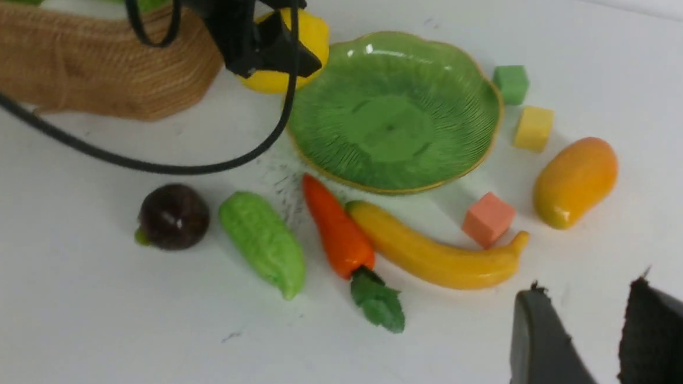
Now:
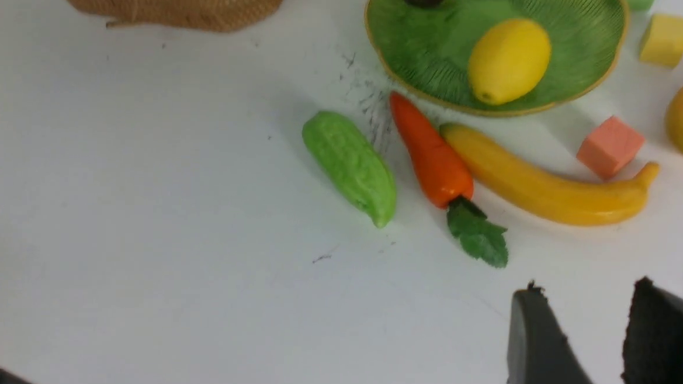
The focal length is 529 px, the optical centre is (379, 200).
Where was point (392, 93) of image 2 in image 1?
[305, 175]
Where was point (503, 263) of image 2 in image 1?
[401, 328]
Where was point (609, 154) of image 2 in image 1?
[487, 225]
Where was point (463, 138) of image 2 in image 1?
[365, 214]
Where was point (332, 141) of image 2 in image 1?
[246, 218]
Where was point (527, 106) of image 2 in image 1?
[421, 185]
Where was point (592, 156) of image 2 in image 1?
[474, 227]
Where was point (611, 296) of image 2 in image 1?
[495, 349]
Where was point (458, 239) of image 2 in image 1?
[360, 307]
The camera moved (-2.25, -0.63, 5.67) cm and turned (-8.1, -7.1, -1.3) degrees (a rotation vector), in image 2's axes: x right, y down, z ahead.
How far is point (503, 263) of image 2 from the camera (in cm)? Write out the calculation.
Match in image 1: (401, 328)
Lens distortion: small
With the camera's turn undone = (401, 328) rotated by (8.1, 7.1, 1.3) degrees = (464, 253)
Shift in x = 464 - 503 = -39 px
Pixels from centre = 464 - 379 = 85 px
Depth = (focal length * move right - pixels from centre * move ahead) / shift = (529 * (-2.25) - 85 * 5.67) / (-39) = (-1190.25 - 481.95) / (-39) = -1672.2 / (-39) = 42.9 cm
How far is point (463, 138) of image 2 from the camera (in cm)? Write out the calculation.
Match in image 1: (365, 214)
Lens distortion: small
With the camera's turn undone = (365, 214) rotated by (8.1, 7.1, 1.3) degrees = (431, 139)
Shift in x = 431 - 463 = -32 px
Pixels from centre = 431 - 379 = 52 px
Depth = (focal length * move right - pixels from centre * move ahead) / shift = (529 * (-2.25) - 52 * 5.67) / (-32) = (-1190.25 - 294.84) / (-32) = -1485.09 / (-32) = 46.4 cm
